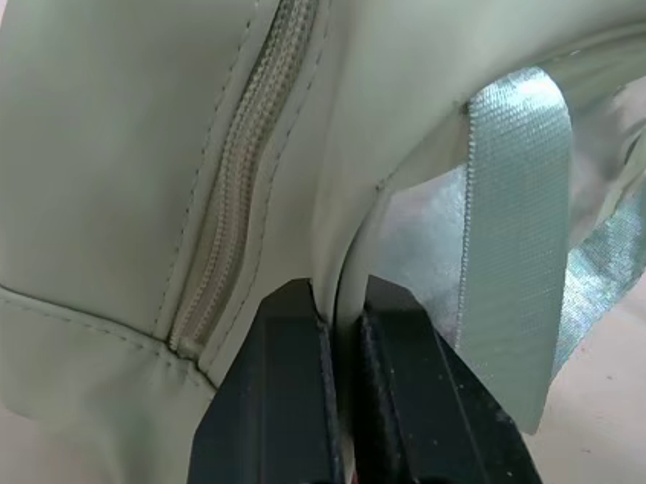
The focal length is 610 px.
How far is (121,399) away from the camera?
0.417 ft

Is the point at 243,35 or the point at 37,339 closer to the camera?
the point at 243,35

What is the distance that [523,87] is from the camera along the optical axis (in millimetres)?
86

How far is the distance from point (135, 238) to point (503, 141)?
0.070 meters

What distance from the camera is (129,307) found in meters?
0.120

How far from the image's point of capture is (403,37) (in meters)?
0.085

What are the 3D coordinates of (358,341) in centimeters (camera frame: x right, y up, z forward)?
(0.4, -1.3, 7.8)

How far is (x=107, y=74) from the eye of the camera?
109mm

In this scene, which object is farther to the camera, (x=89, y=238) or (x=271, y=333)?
(x=89, y=238)

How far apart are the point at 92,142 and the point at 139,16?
2.5 centimetres

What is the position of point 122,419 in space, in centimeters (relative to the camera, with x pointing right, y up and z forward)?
(-4.4, -3.9, 12.9)

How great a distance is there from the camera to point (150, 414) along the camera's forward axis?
124 mm

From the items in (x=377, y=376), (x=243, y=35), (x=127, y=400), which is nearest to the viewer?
(x=377, y=376)

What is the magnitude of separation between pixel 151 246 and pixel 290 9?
0.167 feet

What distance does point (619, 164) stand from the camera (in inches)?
6.96

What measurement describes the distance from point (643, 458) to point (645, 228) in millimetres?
88

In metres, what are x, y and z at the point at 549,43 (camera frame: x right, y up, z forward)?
(0.032, 0.028, 0.088)

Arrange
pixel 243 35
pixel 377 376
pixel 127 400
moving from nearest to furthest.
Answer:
pixel 377 376
pixel 243 35
pixel 127 400

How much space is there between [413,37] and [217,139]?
1.53 inches

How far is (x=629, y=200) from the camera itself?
0.197 meters

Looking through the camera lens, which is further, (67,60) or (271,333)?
(67,60)

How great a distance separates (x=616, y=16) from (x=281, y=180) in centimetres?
5.7

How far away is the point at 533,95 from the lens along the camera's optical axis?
8.7cm
